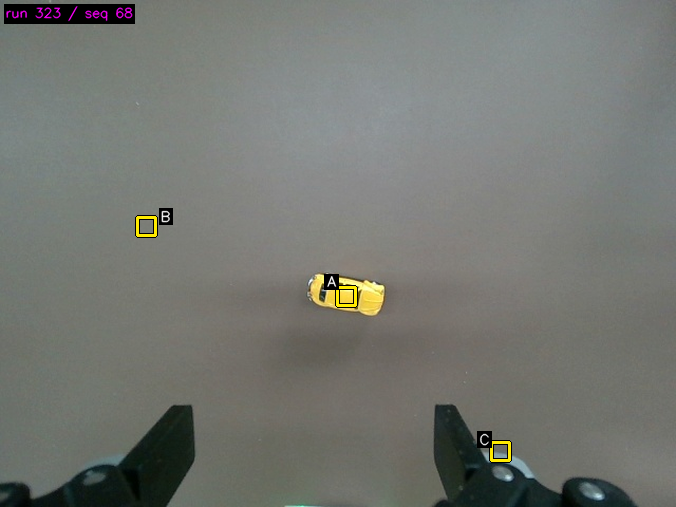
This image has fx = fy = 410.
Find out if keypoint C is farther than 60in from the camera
Nope

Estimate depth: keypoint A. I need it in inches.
Roughly 22.6in

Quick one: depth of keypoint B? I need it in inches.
Roughly 23.6in

